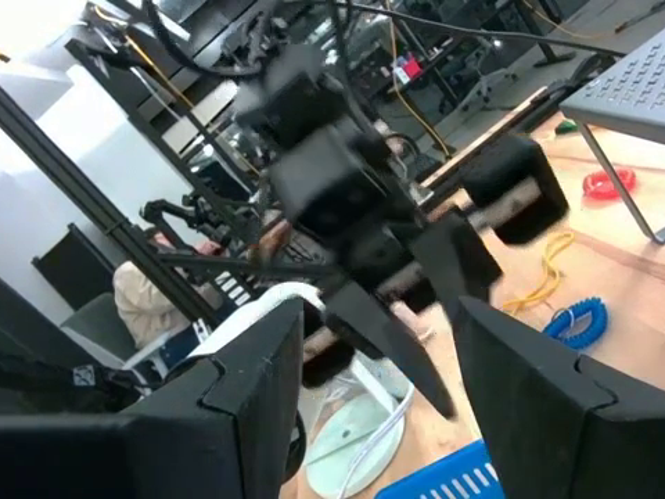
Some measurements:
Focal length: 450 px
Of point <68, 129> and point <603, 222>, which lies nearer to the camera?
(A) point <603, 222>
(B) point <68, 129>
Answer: (A)
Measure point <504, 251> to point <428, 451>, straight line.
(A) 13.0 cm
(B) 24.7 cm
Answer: (B)
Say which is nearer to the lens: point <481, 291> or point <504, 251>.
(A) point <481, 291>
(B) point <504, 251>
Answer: (A)
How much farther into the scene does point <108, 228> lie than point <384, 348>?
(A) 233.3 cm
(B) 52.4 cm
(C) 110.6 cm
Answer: (B)
